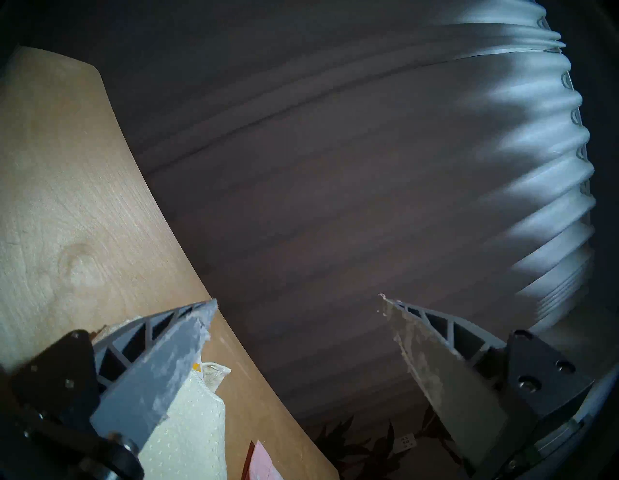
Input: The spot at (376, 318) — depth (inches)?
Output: 43.1 in from the camera.
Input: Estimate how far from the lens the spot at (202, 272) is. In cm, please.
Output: That's 97.0 cm.
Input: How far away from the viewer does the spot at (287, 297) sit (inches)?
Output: I'd estimate 40.6 in.
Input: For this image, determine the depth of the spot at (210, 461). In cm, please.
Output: Estimated at 16.4 cm.
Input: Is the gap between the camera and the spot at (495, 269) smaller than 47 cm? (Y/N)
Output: N
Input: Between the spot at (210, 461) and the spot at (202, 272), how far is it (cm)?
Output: It's about 88.1 cm.
